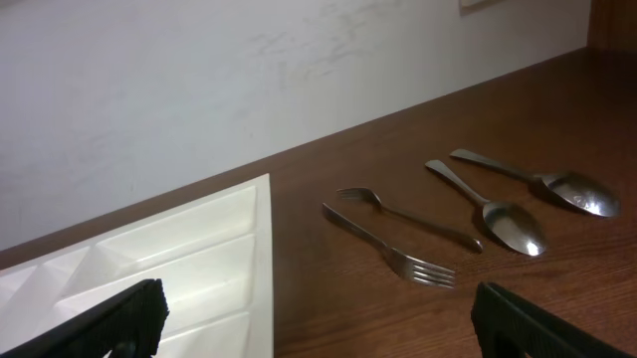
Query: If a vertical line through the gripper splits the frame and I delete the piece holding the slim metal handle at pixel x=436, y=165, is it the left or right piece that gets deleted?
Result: Right
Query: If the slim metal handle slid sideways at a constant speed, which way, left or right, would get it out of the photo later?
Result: Left
